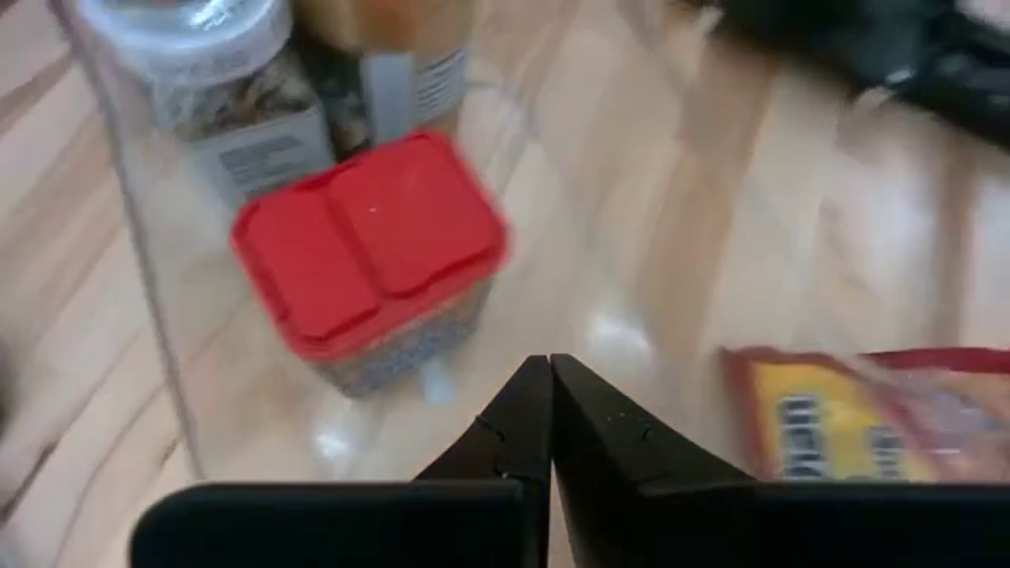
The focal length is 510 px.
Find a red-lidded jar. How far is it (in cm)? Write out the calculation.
Location: (370, 245)
Edges: (271, 318), (486, 198)
Apparent size = sqrt((486 - 271)**2 + (318 - 198)**2) = 246 px
Actual size ~ 6.0 cm
Distance from the camera = focal length * actual size / apparent size = 510 * 6.0 / 246 = 12.4 cm
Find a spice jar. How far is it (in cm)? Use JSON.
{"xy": [212, 60], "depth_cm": 12.5}
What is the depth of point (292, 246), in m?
0.123
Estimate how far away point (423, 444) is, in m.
0.196
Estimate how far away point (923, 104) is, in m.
0.297
